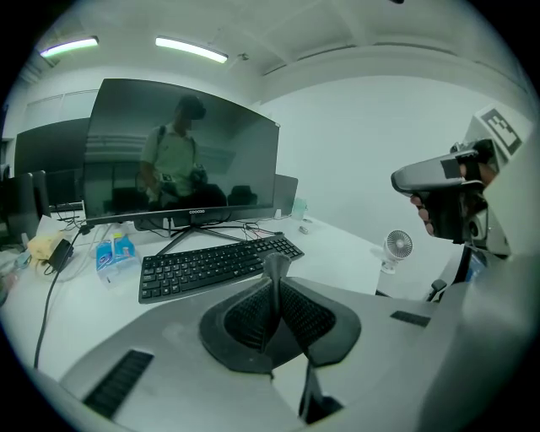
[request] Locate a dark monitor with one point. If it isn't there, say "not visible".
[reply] (181, 152)
